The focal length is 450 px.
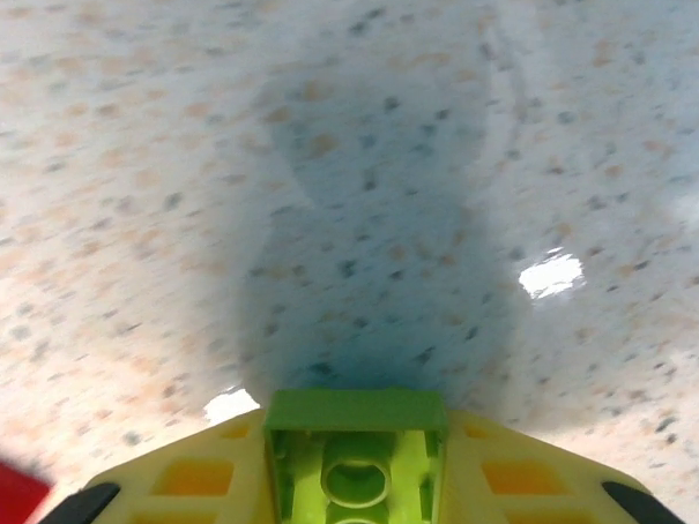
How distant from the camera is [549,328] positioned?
0.085 metres

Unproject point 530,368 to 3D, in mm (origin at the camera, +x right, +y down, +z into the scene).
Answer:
(36, 21, 89)

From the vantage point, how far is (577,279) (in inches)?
3.21

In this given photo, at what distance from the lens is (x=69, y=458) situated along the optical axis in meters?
0.108

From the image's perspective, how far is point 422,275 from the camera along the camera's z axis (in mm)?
84

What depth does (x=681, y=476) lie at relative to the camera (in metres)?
0.094

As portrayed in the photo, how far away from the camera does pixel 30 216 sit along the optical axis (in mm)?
86

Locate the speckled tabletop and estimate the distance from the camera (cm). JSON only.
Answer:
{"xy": [361, 158], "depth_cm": 7.7}

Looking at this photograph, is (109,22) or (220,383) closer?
(109,22)

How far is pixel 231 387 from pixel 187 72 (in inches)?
2.44

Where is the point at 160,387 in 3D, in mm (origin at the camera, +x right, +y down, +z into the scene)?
(-41, 27, 98)

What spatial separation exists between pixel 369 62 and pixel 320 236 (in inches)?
1.19

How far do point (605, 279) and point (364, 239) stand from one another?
0.044 m

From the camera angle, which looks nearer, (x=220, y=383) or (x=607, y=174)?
(x=607, y=174)

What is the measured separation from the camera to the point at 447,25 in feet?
0.227

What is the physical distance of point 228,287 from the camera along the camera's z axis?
8.8cm

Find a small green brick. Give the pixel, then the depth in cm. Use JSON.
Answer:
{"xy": [355, 463], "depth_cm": 8.2}

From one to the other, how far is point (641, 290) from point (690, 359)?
0.018m
